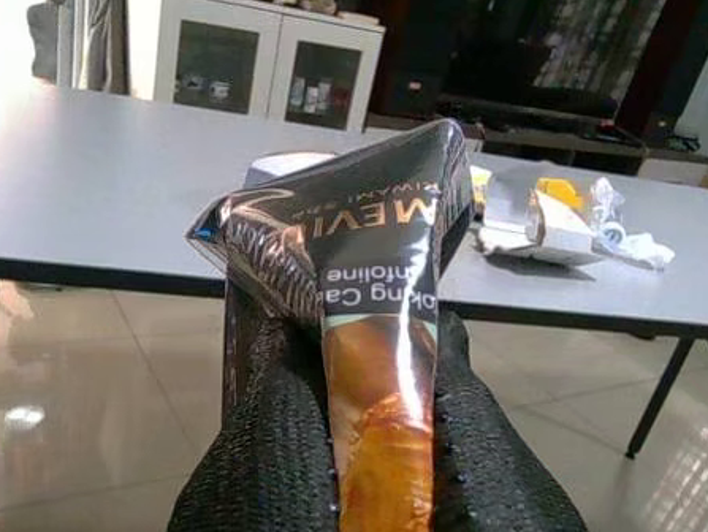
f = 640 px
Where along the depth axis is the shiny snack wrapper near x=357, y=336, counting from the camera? 7.1 cm
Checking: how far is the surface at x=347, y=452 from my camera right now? 6.4 cm
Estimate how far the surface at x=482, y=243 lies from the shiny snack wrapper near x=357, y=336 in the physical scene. 62.5 cm
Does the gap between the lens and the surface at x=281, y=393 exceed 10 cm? Nope
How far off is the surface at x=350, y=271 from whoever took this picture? 7.8 cm
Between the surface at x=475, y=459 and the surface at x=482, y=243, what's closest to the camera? The surface at x=475, y=459
